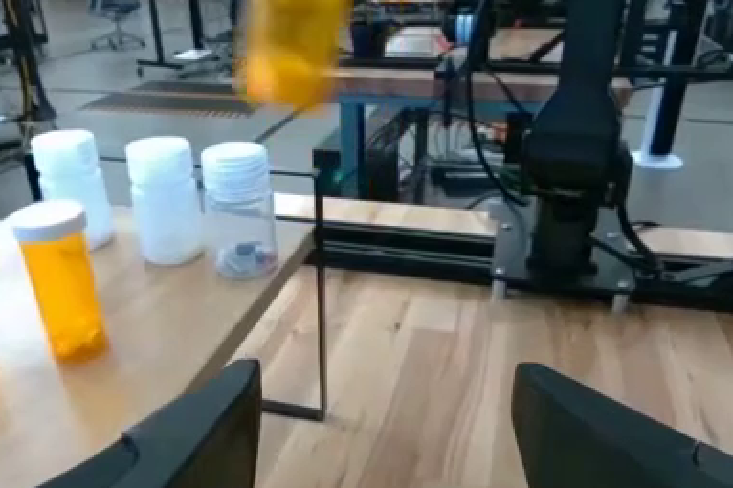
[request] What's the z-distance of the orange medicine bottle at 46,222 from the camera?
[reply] That's 22.7 centimeters.
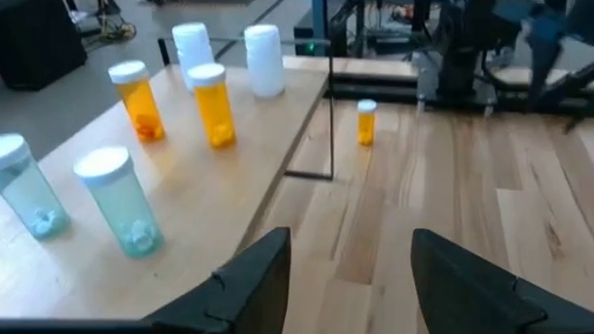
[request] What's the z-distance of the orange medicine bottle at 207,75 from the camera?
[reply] That's 27.2 centimeters.
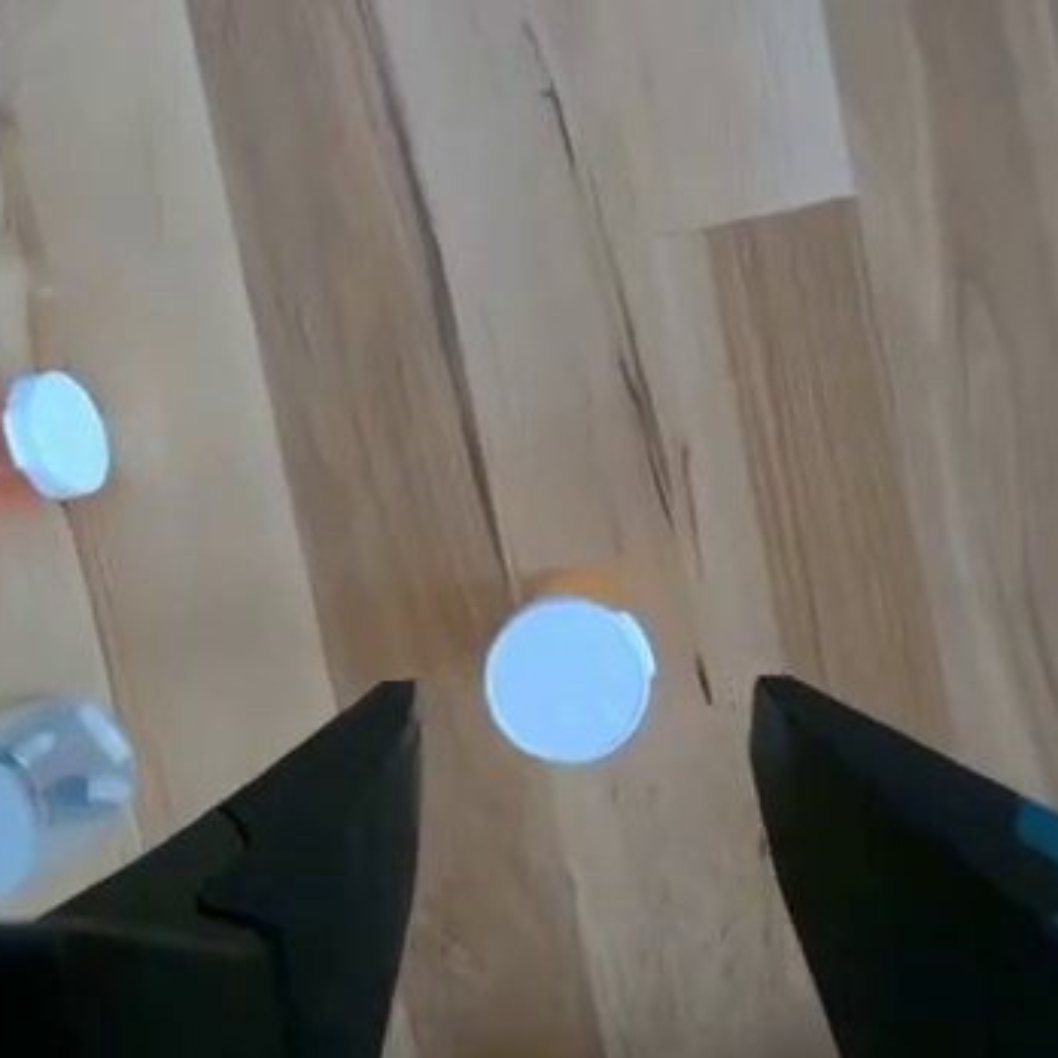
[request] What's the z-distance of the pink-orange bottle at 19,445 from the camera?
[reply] That's 19.8 centimeters.
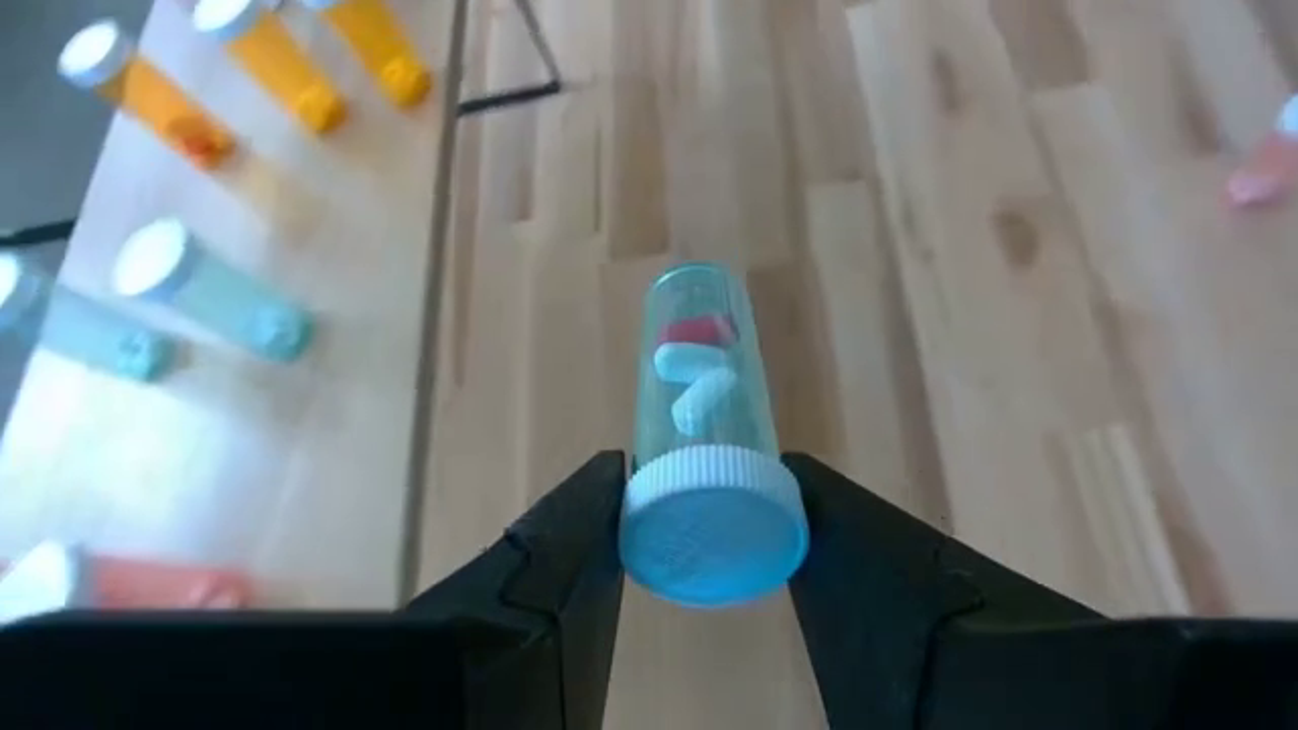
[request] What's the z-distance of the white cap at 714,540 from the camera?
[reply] That's 8.6 centimeters.
